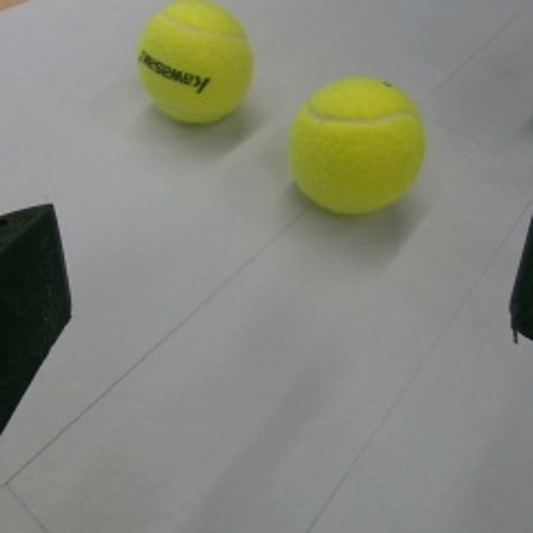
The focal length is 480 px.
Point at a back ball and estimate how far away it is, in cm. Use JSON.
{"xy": [194, 58], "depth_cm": 25.2}
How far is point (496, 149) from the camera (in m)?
0.303
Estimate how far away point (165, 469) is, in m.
0.176
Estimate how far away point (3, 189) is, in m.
0.256
